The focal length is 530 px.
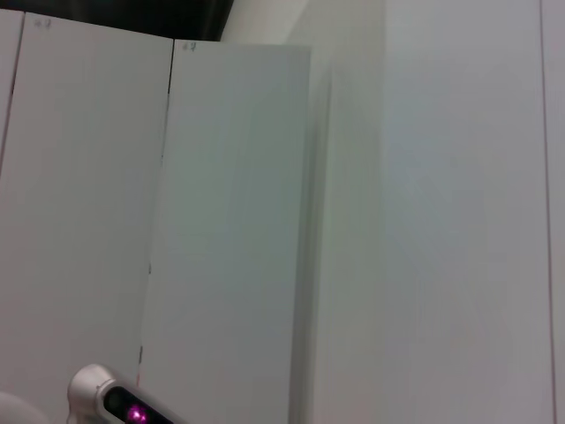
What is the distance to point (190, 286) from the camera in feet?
4.37

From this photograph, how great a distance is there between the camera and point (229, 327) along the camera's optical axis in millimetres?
1316

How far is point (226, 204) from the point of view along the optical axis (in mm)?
1347

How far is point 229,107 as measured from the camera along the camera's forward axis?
1357 millimetres

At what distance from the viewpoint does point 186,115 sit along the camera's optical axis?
136.8 cm

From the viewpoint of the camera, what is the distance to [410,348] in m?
0.78

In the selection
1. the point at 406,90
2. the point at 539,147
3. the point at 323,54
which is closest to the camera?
the point at 539,147

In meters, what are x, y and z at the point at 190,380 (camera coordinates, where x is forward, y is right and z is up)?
(1.304, -0.238, -0.404)

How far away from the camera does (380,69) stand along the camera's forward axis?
94.2 centimetres

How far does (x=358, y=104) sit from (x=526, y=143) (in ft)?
1.54

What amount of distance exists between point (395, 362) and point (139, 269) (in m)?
0.77

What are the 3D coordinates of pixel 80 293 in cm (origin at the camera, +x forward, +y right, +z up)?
(134.2, -51.7, -19.9)

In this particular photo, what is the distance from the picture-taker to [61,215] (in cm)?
136.0

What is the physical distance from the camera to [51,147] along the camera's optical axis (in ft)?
4.50

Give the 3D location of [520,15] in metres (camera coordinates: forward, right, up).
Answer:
(0.617, 0.265, 0.227)

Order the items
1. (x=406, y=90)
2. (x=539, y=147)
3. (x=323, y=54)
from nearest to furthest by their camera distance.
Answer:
1. (x=539, y=147)
2. (x=406, y=90)
3. (x=323, y=54)

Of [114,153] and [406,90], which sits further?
[114,153]

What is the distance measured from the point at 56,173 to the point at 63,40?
34.4 centimetres

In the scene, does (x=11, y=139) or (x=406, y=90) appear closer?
(x=406, y=90)

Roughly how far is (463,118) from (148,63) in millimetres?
945

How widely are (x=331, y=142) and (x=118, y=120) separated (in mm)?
585

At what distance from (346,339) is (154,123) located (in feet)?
2.49

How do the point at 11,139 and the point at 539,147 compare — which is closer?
the point at 539,147
